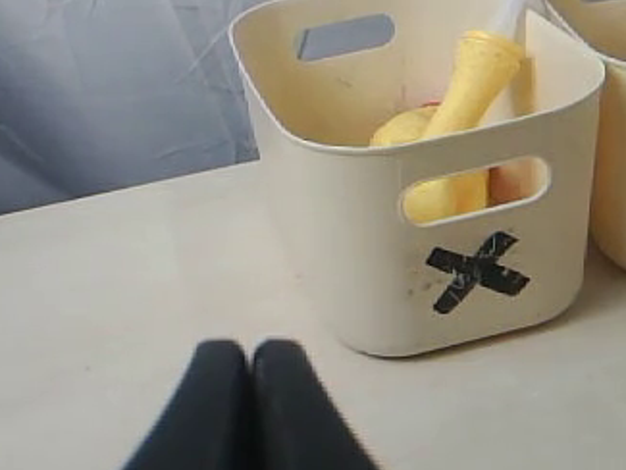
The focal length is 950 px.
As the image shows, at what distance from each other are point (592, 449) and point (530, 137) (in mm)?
155

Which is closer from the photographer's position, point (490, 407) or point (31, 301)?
point (490, 407)

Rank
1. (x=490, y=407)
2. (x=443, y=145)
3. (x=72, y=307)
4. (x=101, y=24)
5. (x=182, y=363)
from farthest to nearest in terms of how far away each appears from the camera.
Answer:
(x=101, y=24), (x=72, y=307), (x=182, y=363), (x=490, y=407), (x=443, y=145)

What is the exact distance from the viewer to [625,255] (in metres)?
0.606

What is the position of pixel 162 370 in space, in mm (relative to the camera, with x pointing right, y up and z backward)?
(-90, -81, -568)

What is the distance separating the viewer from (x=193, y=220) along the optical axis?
2.328 feet

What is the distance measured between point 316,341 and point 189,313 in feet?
0.298

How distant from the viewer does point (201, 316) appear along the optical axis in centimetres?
60.9

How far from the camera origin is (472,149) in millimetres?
471

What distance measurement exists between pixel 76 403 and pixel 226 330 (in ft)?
0.331

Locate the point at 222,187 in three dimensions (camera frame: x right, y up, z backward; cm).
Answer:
(-7.2, 3.7, -74.7)

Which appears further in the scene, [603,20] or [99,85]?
[99,85]

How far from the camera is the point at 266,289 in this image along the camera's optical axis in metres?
0.625

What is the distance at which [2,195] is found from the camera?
1036 mm

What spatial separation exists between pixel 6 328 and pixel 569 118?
378 millimetres

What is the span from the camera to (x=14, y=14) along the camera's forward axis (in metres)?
0.861

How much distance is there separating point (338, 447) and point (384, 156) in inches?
14.86

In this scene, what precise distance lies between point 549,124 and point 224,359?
396 millimetres

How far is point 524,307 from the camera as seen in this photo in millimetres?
549

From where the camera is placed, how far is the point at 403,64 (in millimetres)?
703

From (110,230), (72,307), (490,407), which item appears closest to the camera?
(490,407)

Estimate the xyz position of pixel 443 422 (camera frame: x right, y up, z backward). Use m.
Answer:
(0.067, -0.097, -0.513)

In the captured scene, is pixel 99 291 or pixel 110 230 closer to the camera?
pixel 99 291
